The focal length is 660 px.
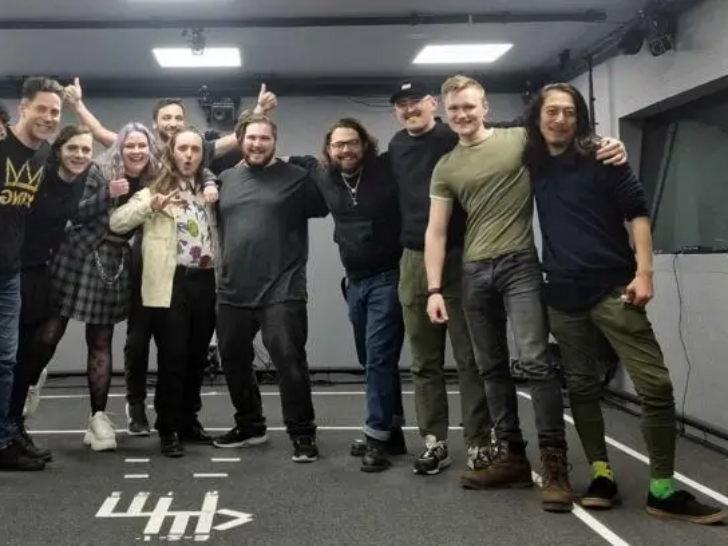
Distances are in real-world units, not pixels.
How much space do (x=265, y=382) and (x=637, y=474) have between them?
3.06m

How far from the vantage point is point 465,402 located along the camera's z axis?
2646 millimetres

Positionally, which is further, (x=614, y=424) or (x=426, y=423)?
(x=614, y=424)

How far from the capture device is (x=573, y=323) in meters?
2.28

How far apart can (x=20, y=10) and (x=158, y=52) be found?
1022mm

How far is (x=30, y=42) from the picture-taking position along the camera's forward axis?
416 cm

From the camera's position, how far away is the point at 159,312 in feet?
9.23

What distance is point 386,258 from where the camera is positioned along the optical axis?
2735 millimetres

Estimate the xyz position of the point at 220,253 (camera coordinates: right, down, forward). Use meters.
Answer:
(-0.64, -0.09, 2.86)

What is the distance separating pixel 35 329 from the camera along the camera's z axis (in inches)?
108

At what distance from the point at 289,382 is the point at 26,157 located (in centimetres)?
140

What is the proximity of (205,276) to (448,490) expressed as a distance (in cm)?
135

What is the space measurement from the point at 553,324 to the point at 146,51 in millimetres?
3511

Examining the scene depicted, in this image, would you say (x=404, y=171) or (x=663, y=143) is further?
(x=663, y=143)

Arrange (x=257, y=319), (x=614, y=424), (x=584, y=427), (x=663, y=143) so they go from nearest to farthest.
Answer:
1. (x=584, y=427)
2. (x=257, y=319)
3. (x=614, y=424)
4. (x=663, y=143)

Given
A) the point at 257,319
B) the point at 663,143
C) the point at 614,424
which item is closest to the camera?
the point at 257,319

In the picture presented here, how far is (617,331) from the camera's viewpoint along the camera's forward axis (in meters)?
2.20

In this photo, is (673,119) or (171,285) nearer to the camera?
(171,285)

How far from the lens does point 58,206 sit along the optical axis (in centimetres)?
264

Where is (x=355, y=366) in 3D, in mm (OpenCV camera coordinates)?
(-79, 777, 5500)

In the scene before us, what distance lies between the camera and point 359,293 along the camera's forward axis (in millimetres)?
2828

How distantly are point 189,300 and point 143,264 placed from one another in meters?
0.25

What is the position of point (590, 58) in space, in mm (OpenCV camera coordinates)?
(1543, -1475, 4681)
